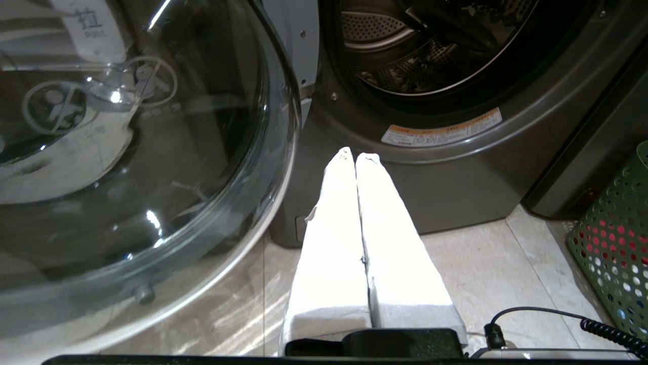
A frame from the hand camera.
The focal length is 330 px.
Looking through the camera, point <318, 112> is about 54.1 centimeters away.
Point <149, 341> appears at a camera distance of 69.1 centimeters.
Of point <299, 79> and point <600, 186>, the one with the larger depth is point <600, 186>.
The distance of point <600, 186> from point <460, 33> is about 50.9 centimeters.
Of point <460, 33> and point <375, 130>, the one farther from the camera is point <460, 33>.
